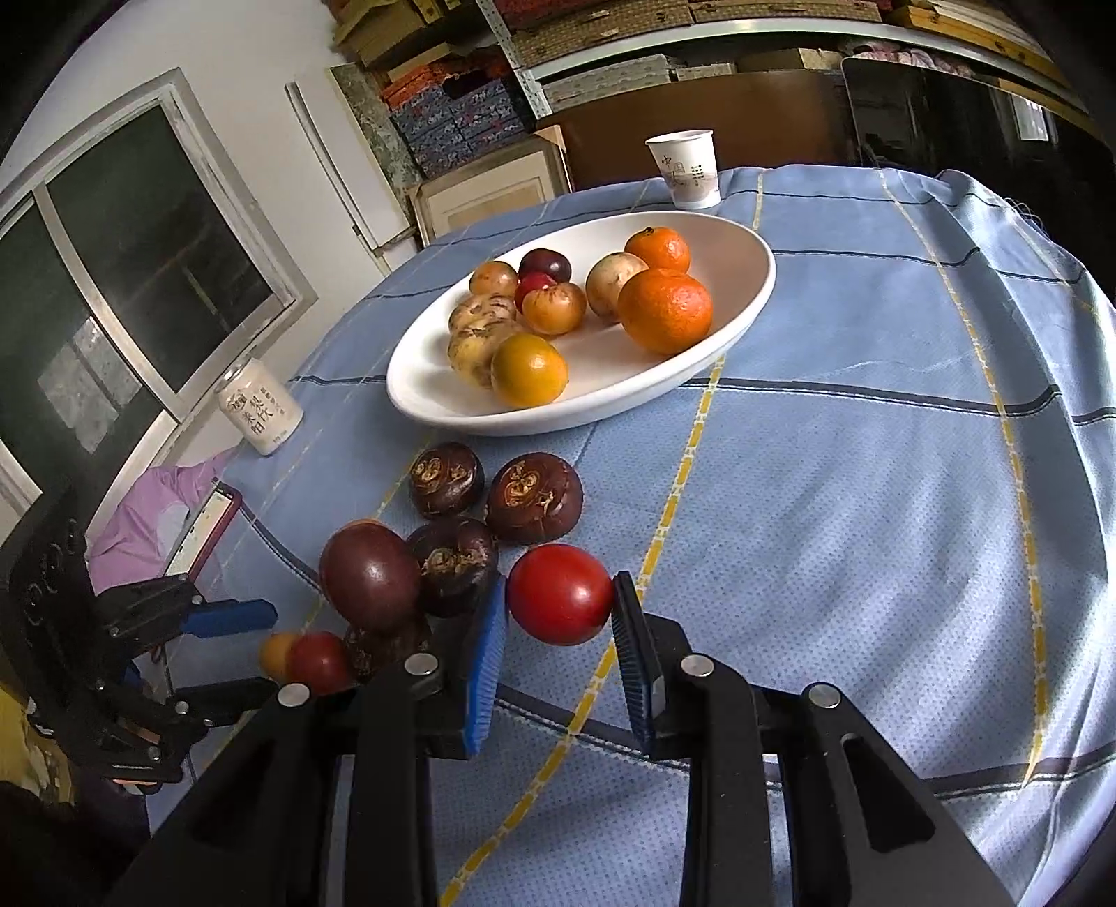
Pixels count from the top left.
Suppose the picture is shown in a mirror. Does the dark maroon round fruit near [366, 571] then appear on the right? Yes.
With x increasing rightward, is the step dx from the dark maroon round fruit near [366, 571] to the image centre positive? Yes.
If this photo were flipped upside down, would the tan fruit near [614, 268] appear below the red tomato near [559, 590]? Yes.
For a time-of-flight sensor at the lens, would the red tomato near [559, 590] or the tan fruit near [614, 268] return its echo later? Answer the tan fruit near [614, 268] or the red tomato near [559, 590]. The tan fruit.
